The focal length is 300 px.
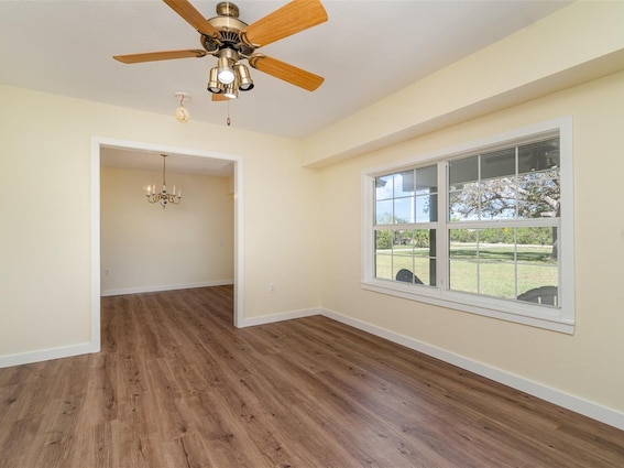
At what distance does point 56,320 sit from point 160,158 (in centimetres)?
333

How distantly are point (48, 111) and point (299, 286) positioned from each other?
11.8ft

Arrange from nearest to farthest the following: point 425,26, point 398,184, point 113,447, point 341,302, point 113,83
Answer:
point 113,447, point 425,26, point 113,83, point 398,184, point 341,302

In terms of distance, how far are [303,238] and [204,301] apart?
249 centimetres

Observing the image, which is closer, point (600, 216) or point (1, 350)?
point (600, 216)

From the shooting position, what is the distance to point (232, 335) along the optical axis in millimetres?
3739

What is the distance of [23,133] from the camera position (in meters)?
2.90

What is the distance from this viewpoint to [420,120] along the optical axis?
9.21ft

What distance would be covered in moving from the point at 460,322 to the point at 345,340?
130cm

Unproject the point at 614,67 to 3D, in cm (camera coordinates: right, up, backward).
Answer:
(190, 104, -190)

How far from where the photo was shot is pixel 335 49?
230cm

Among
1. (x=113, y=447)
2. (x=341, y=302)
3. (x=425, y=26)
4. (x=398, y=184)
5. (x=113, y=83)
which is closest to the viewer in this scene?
(x=113, y=447)

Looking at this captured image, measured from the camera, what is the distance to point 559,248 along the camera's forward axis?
223 centimetres

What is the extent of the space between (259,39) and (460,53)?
1682 millimetres

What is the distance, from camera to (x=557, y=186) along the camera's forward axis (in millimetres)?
2315

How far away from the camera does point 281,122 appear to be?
383cm

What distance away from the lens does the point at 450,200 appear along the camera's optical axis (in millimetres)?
3062

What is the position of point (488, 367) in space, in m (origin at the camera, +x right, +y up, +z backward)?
(1.51, -1.14, -2.59)

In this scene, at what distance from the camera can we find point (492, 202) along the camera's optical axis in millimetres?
2710

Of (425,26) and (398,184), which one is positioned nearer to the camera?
(425,26)

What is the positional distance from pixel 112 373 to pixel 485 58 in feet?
13.5

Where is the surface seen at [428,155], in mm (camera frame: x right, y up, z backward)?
(1197, 804, -3093)
